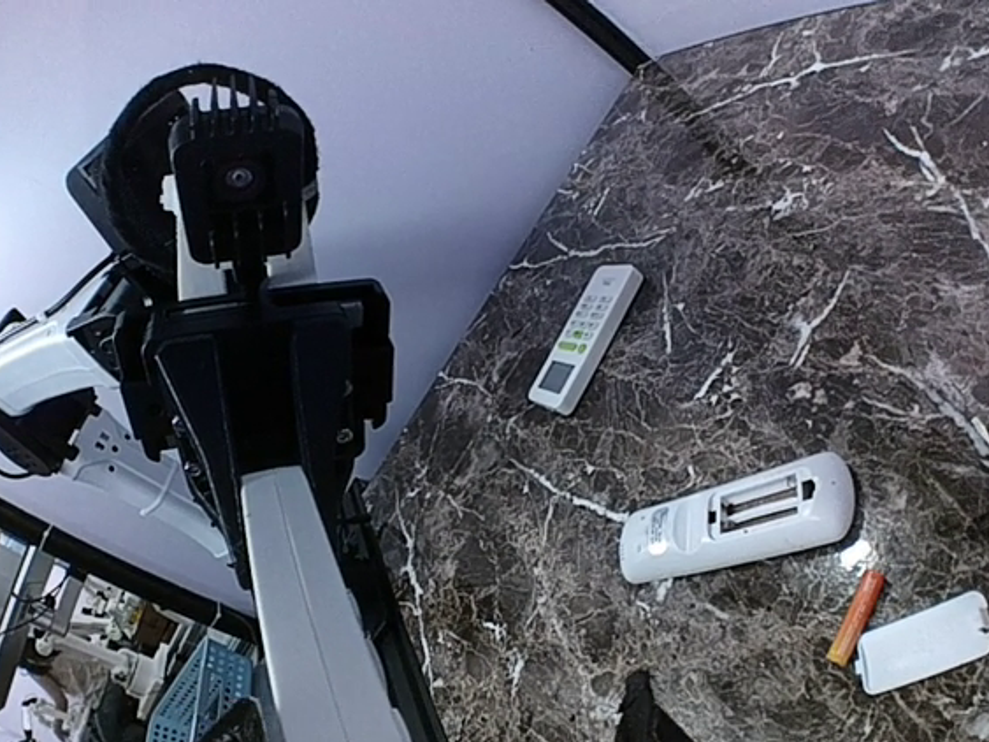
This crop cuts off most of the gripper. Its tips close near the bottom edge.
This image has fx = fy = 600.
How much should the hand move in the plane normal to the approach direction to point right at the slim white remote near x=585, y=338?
right 11.8 cm / down 5.6 cm
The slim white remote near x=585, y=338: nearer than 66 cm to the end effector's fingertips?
yes
